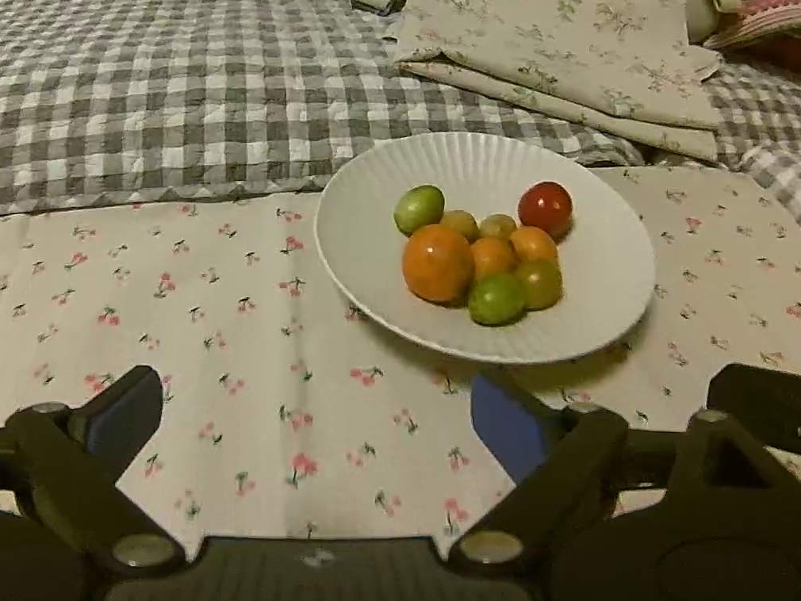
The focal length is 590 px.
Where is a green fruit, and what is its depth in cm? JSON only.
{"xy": [419, 207], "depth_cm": 36.7}
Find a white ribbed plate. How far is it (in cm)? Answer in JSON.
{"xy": [484, 174], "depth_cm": 41.2}
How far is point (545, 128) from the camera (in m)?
0.44
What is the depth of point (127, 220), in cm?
41.3
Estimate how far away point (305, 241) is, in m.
0.39
